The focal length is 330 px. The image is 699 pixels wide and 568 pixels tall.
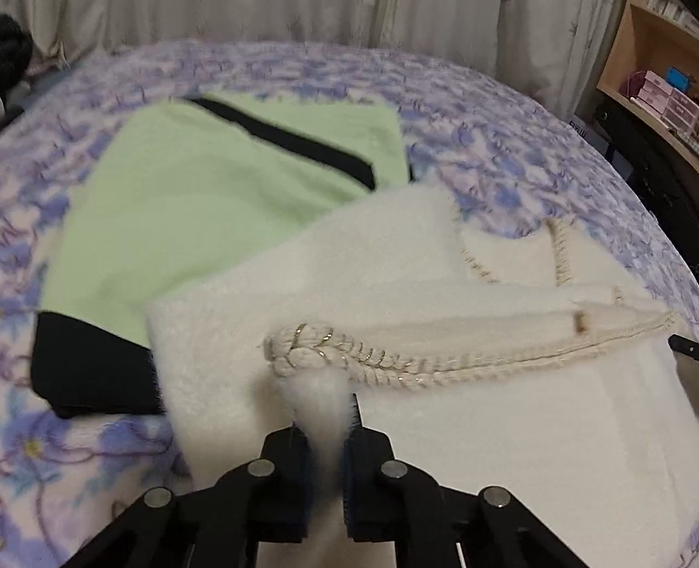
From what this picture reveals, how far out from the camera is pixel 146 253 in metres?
0.173

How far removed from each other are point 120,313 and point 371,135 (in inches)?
9.80

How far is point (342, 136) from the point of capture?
285 mm

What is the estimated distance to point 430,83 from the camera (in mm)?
672

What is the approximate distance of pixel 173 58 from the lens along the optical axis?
0.564 metres

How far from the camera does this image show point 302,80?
0.500 meters

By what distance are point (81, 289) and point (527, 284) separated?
0.344 m

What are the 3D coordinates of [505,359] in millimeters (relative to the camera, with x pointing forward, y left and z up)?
(180, -94, -42)

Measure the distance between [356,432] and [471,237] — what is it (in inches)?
9.93

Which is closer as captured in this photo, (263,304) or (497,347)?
(263,304)

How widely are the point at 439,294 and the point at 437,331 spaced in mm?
25

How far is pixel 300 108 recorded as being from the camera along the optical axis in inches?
12.23

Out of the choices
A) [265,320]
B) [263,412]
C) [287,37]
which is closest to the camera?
[263,412]

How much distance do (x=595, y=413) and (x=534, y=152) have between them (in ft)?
1.720

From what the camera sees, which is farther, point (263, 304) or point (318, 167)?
point (318, 167)

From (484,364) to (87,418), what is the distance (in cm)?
23.4

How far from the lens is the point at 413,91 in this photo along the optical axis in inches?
22.27

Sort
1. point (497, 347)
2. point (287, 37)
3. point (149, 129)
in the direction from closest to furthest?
point (497, 347)
point (149, 129)
point (287, 37)

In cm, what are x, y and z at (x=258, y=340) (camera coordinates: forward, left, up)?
(14.9, 4.2, -2.6)

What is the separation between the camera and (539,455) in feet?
0.496

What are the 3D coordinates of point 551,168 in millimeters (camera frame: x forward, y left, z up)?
(515, -380, 225)

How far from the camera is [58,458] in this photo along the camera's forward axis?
11.4 centimetres

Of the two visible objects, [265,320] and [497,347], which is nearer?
[265,320]
